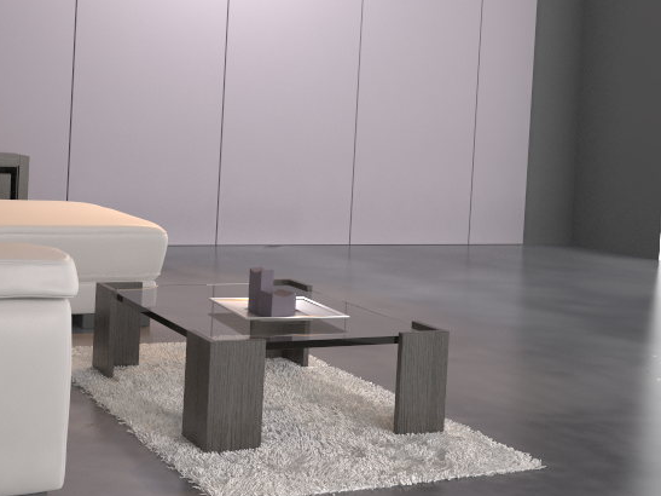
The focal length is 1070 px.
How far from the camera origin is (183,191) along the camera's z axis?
6716 mm

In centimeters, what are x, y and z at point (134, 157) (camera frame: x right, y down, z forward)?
(-121, -55, 653)

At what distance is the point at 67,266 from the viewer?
6.86 ft

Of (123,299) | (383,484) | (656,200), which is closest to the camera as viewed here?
(383,484)

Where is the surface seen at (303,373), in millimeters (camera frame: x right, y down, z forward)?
(-88, 401, 3515)

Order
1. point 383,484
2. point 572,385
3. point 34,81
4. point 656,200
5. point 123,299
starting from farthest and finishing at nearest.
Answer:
1. point 656,200
2. point 34,81
3. point 572,385
4. point 123,299
5. point 383,484

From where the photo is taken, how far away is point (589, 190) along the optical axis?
8.21 m

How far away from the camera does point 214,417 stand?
262 cm

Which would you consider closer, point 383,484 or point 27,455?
point 27,455

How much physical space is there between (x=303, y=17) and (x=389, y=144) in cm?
109

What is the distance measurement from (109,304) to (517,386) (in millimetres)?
1353

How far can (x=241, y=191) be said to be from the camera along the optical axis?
692cm

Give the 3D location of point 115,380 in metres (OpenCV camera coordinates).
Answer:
(-0.66, 0.40, 3.26)

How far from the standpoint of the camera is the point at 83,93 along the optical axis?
6309mm

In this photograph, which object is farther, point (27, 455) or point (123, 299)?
point (123, 299)

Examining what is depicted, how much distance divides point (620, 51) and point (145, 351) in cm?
536

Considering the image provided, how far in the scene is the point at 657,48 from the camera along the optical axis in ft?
24.9

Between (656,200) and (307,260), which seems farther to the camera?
(656,200)

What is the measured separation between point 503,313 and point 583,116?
3667 mm

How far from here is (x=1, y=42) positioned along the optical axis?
237 inches

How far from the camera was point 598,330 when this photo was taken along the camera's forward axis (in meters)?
4.73

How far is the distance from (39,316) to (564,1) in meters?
6.75

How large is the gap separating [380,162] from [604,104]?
6.07 feet
